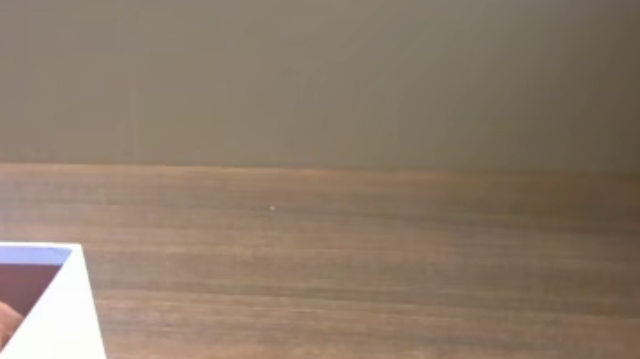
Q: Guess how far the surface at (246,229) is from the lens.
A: Maybe 0.516 meters.
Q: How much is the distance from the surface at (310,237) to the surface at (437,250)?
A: Just about 0.109 meters.
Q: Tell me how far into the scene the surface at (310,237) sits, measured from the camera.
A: Estimated at 0.499 meters.
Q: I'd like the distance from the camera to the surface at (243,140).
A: 0.629 meters, roughly.
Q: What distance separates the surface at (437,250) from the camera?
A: Roughly 0.480 meters from the viewpoint.
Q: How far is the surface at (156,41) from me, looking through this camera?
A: Looks like 0.585 meters.
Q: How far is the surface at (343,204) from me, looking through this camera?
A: It's about 0.559 meters away.
